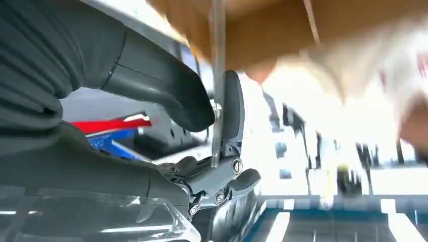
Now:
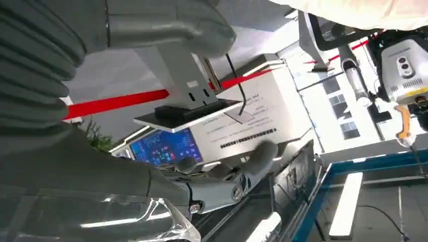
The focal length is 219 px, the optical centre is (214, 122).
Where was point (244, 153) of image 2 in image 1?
hidden
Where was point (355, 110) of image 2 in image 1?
[293, 161]
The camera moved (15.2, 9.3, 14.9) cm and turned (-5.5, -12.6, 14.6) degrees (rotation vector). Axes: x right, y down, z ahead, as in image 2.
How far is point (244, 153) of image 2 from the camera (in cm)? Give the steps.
In image 1: hidden, so can't triangulate
Depth ≈ 641.2 cm
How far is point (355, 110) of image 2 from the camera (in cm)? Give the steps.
In image 1: (293, 161)
Lens distortion: small
With the camera's turn undone = (293, 161) rotated by (5.5, 12.6, -14.6) degrees = (357, 113)
Parallax in y = 113 − 110 = 3 px, too small to triangulate
Depth ≈ 538.6 cm
